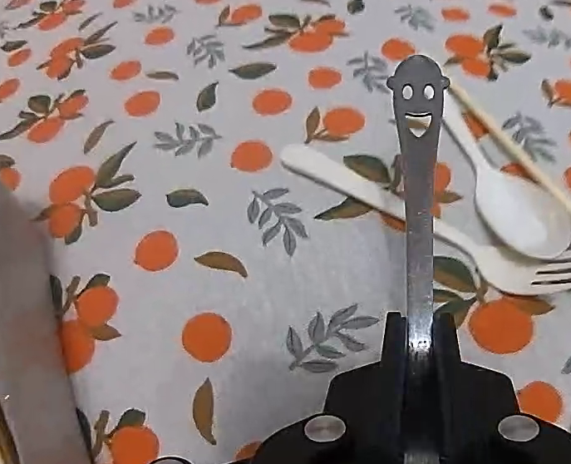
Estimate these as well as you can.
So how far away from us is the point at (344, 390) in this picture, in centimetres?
Its depth is about 10 centimetres.
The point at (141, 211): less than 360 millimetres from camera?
yes
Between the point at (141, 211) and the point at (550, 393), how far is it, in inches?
I'd say 8 inches.
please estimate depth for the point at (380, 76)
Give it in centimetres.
28 centimetres, roughly.
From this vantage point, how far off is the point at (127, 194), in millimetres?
I'd say 248 millimetres.
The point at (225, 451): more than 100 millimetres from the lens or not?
yes
